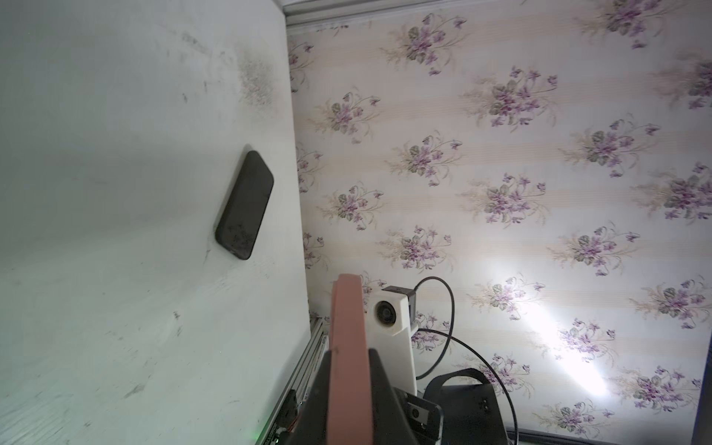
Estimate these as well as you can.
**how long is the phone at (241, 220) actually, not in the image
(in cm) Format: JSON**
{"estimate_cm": 15.3}

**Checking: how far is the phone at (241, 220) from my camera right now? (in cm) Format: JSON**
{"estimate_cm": 36.4}

